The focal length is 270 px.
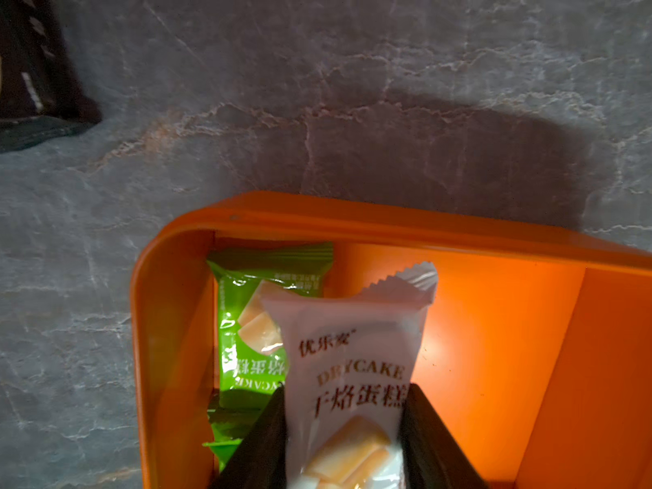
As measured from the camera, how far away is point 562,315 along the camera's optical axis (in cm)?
13.7

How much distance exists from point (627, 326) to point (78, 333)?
254mm

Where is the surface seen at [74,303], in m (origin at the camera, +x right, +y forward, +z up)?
(-0.120, 0.142, -0.026)

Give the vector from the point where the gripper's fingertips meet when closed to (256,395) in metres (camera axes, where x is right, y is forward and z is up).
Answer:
(-0.040, 0.037, -0.017)

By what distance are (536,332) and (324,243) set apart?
0.12 m

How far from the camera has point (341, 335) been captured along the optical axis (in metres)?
0.08

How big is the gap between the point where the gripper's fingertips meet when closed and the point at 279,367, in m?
0.04

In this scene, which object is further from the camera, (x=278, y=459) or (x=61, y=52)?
(x=61, y=52)

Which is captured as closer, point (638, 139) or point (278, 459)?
point (278, 459)

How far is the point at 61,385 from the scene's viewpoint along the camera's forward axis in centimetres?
15.3

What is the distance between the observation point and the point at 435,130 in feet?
0.39

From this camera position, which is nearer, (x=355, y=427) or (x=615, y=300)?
(x=355, y=427)

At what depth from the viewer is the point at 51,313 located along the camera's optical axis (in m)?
0.14

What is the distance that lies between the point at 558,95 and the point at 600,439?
0.15m

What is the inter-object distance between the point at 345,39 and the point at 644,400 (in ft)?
0.59

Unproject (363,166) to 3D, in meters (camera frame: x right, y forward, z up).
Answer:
(0.017, 0.123, 0.033)

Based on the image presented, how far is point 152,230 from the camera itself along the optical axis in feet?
0.43

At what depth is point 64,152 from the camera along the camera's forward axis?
0.12m

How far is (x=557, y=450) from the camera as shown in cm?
13.8

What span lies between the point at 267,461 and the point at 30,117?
136 millimetres

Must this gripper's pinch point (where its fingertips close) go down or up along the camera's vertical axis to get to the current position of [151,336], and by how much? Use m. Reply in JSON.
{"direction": "up", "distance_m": 0.026}

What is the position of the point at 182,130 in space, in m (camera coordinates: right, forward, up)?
(-0.060, 0.121, 0.045)

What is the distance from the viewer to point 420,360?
0.14 m

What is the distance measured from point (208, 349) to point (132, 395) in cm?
5.9

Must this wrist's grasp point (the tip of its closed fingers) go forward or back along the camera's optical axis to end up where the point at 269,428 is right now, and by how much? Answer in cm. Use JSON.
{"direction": "back", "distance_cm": 2.1}
